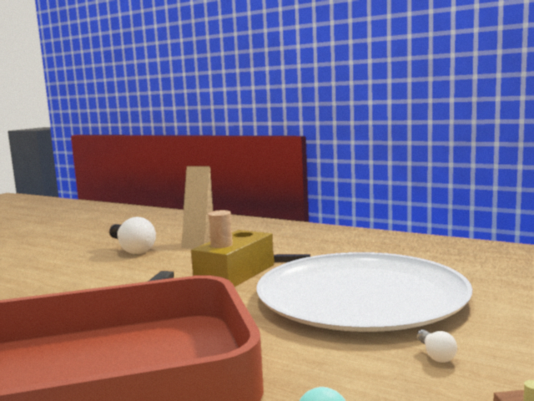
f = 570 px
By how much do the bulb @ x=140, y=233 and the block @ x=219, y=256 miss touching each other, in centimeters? About 15 cm
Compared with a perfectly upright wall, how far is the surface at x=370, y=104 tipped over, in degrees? About 0 deg
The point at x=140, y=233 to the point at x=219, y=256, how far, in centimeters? About 21 cm
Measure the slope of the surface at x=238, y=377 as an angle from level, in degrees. About 90 deg
